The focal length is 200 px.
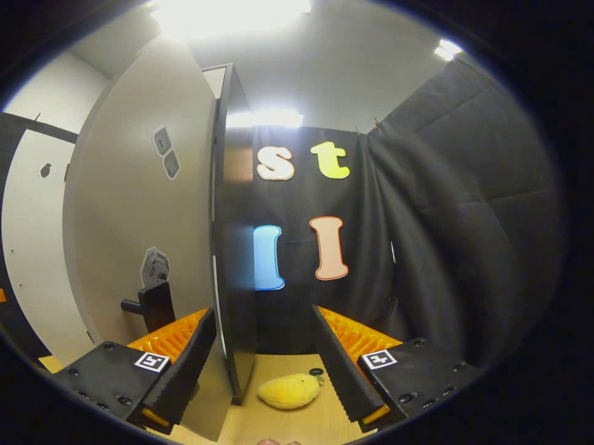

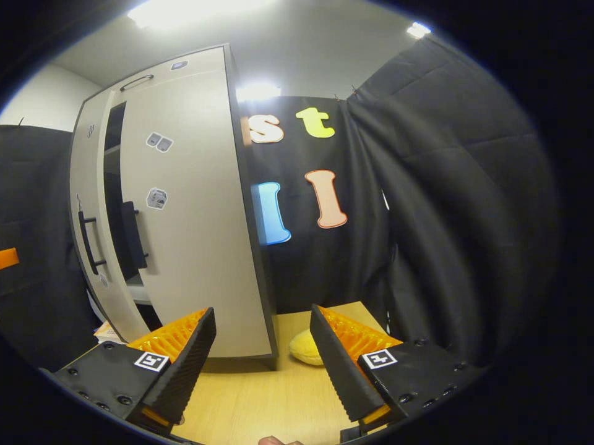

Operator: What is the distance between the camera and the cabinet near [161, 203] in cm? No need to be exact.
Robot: Roughly 30 cm.
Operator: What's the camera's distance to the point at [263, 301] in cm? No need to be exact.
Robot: 38 cm from the camera.
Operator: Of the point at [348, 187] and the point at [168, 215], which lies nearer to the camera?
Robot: That's the point at [168, 215].
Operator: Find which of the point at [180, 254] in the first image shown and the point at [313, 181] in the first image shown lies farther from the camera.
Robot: The point at [313, 181] in the first image shown sits farther back.
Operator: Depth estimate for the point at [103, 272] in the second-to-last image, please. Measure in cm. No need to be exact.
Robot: Roughly 8 cm.
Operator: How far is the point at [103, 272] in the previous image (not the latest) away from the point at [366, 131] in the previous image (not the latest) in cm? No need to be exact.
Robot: I get 147 cm.
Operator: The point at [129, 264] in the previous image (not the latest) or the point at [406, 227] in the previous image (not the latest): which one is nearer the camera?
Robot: The point at [129, 264] in the previous image (not the latest), I think.
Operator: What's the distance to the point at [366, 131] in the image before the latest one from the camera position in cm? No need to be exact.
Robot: Its depth is about 118 cm.
